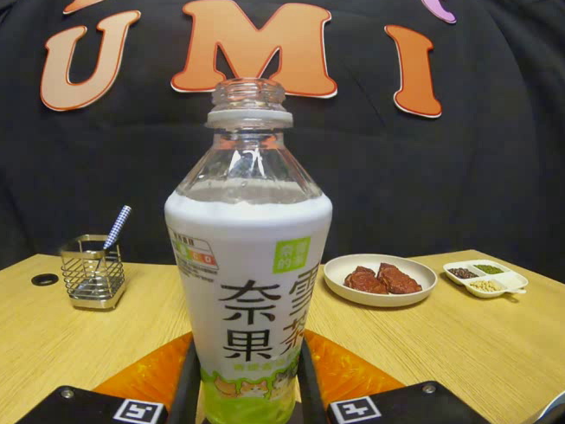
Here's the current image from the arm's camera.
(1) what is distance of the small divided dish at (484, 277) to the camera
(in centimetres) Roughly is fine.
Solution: It's 41 cm away.
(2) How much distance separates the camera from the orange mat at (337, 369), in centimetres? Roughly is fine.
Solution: Its depth is about 10 cm.
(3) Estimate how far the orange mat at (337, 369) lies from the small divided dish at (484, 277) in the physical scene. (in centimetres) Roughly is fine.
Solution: About 47 cm, straight-line.
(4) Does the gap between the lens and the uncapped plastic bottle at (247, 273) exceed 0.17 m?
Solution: No.
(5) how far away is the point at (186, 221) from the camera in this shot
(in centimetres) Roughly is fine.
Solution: The depth is 8 cm.
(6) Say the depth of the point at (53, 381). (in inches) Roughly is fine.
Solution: Estimated at 6 in.
